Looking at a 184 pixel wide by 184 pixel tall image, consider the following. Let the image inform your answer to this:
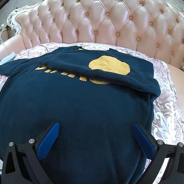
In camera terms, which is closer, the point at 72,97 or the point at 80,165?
the point at 80,165

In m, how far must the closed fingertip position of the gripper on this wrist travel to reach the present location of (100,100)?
0.031

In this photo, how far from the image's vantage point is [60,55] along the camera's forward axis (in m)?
0.217

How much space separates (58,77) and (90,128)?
12.1 cm

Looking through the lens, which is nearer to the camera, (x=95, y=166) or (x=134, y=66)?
(x=95, y=166)

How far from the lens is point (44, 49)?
1.292ft

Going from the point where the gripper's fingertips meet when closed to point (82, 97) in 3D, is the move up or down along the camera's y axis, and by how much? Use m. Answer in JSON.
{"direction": "up", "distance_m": 0.036}

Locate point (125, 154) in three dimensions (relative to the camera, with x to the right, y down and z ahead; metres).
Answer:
(0.038, 0.072, 0.075)

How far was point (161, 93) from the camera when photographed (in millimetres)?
161

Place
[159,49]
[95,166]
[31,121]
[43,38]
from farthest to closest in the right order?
1. [43,38]
2. [159,49]
3. [31,121]
4. [95,166]

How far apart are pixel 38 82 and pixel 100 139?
0.159 metres

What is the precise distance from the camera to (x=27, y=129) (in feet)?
0.303

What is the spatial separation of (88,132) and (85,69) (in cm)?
11.5

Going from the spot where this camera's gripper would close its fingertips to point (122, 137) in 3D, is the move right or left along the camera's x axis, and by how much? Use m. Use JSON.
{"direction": "right", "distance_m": 0.029}

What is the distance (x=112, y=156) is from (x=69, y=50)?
0.328 meters

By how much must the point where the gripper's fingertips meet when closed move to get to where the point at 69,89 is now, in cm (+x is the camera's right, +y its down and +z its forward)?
(-4.6, -4.9, 1.8)

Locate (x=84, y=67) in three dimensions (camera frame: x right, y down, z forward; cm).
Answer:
(-1.5, -4.9, 17.0)

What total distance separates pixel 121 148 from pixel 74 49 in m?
0.321

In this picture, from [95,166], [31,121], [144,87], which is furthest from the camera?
[144,87]

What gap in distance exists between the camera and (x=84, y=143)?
0.285ft

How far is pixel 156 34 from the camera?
13.18 inches

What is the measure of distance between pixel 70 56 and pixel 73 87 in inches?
4.56

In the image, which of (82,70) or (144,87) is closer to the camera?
(144,87)

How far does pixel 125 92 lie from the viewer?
0.458 ft

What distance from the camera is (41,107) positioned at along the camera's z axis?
4.70 inches

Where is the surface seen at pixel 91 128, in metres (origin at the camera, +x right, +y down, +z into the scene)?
(-0.002, 0.045, 0.100)

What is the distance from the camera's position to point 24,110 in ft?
0.369
